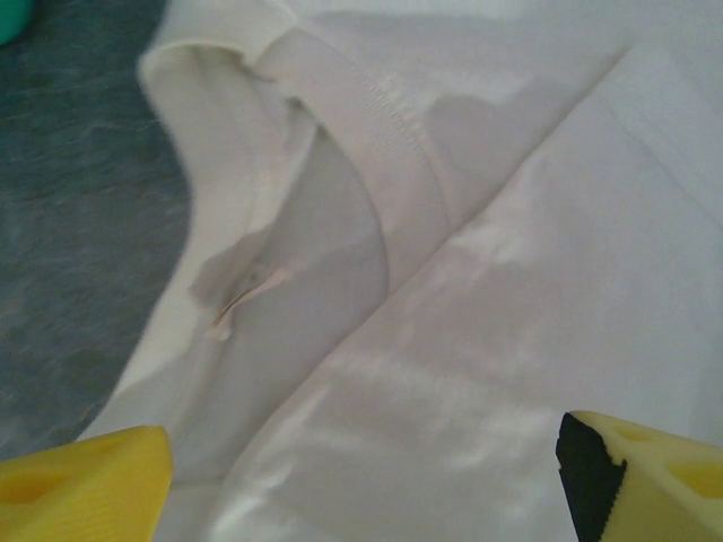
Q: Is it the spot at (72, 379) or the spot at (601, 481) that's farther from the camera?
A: the spot at (72, 379)
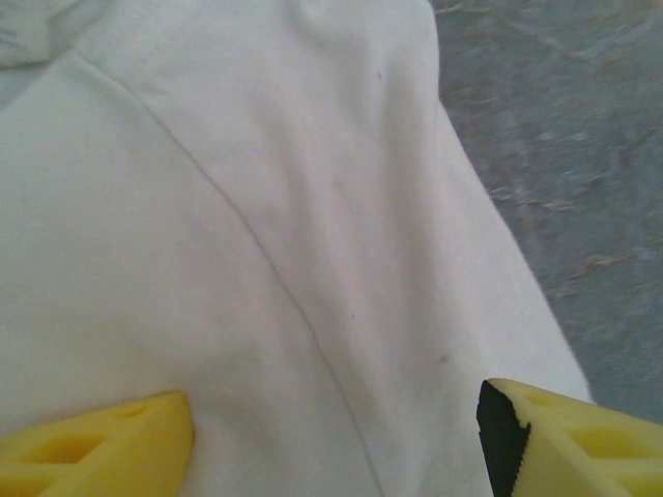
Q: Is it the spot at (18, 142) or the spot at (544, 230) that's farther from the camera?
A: the spot at (544, 230)
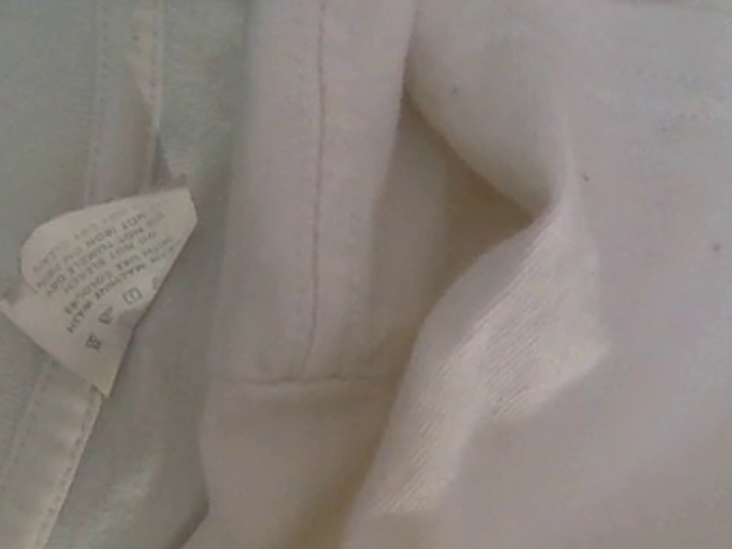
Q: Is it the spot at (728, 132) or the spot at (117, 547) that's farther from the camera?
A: the spot at (728, 132)
